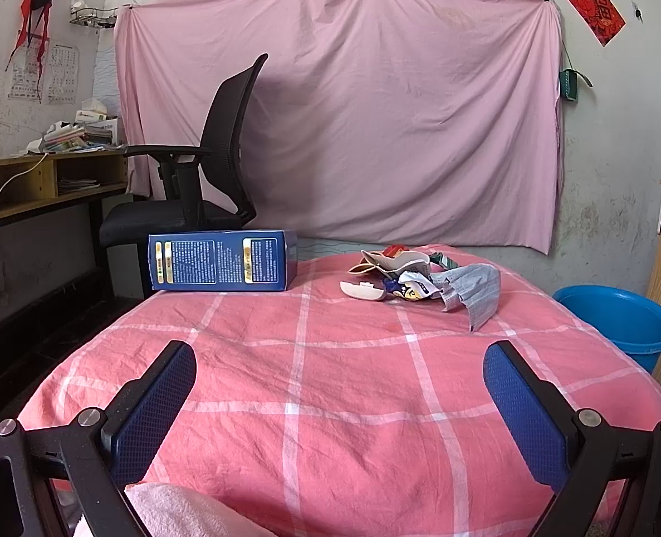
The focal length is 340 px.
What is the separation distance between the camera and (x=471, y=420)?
0.208m

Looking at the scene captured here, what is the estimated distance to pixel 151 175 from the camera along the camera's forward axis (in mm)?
1236

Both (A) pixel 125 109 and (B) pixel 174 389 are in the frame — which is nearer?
(B) pixel 174 389

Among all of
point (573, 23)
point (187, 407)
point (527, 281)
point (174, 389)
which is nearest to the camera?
point (174, 389)

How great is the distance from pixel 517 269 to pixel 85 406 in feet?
5.122

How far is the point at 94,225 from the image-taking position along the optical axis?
1345mm

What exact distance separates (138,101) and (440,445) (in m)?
1.533

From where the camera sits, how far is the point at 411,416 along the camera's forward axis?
219mm

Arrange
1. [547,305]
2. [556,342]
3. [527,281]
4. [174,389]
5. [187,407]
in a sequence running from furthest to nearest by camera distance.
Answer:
[527,281], [547,305], [556,342], [187,407], [174,389]

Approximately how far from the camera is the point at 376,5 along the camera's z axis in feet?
3.389

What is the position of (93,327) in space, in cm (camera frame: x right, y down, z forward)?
(-106.0, 28.4, 124.7)

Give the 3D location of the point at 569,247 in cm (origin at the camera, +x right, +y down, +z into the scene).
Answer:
(113.1, -8.0, 132.7)

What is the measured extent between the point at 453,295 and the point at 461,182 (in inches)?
40.57

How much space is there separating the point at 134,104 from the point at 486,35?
1.482m

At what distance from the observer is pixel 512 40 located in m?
1.025

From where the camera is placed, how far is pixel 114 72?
115.0 cm

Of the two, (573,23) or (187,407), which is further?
(573,23)

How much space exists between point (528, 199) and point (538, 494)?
1.371 meters

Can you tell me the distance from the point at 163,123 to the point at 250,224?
1.868ft

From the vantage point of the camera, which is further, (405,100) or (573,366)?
(405,100)

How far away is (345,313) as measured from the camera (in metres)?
0.369

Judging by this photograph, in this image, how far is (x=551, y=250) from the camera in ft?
4.398

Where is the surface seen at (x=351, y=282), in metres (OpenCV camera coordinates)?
(0.027, 0.019, 0.450)
